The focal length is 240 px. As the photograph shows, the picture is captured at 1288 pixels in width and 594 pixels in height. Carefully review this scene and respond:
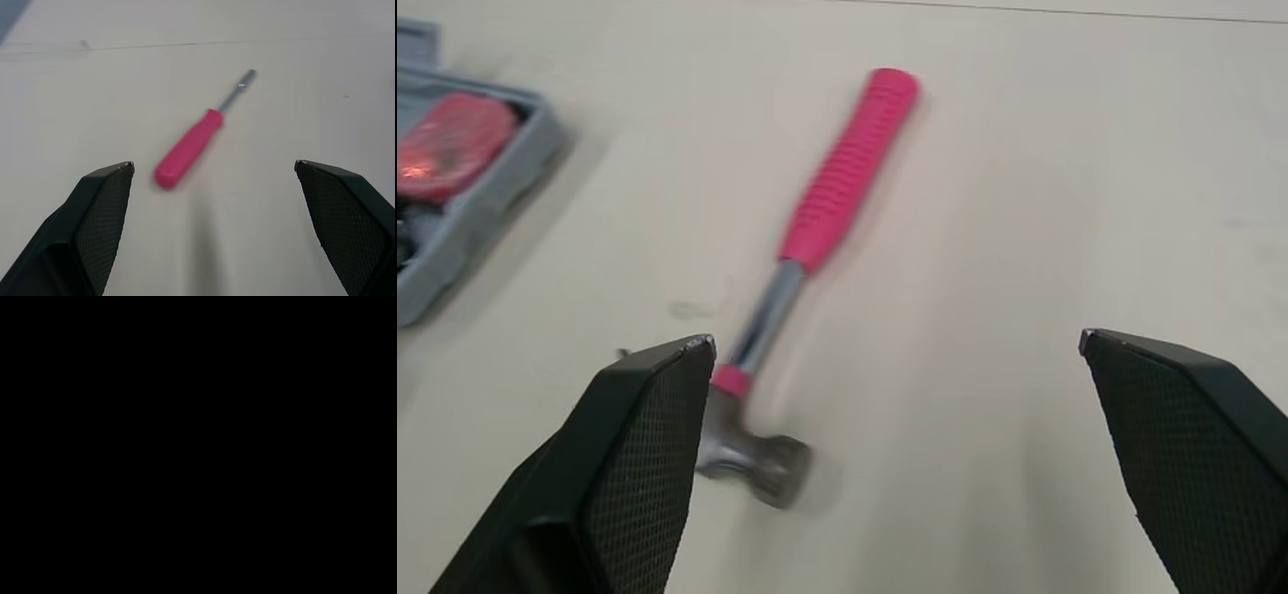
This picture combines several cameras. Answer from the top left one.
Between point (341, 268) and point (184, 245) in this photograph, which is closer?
point (341, 268)

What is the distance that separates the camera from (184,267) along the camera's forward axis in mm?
157

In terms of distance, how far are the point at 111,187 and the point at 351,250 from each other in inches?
2.87

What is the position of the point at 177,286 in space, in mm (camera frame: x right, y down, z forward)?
(-12, 87, 150)

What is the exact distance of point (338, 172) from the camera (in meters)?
0.077

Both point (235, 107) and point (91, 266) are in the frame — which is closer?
point (91, 266)

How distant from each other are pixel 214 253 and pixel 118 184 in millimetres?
106

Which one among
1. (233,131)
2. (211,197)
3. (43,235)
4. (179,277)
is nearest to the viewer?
(43,235)

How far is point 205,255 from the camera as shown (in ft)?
0.533

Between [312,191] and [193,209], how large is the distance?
0.356 ft

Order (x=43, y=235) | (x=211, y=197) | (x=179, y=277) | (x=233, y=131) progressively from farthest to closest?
1. (x=233, y=131)
2. (x=211, y=197)
3. (x=179, y=277)
4. (x=43, y=235)

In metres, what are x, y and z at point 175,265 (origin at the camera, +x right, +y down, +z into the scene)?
(-0.014, 0.077, 0.158)

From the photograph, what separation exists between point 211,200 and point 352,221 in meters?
0.125

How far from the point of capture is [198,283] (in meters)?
0.152

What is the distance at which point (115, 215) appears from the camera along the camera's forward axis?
0.081 meters

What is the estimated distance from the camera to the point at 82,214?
61 mm

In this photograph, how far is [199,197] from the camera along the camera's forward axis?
0.617 ft

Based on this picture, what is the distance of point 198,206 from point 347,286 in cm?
12.2

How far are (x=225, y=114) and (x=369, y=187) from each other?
177 millimetres

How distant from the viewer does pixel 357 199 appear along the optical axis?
0.065 meters

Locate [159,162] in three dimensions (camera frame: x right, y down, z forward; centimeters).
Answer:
(-3.1, 1.3, 20.8)

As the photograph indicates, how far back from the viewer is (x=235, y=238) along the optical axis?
0.549ft

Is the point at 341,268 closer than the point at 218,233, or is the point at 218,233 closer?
the point at 341,268
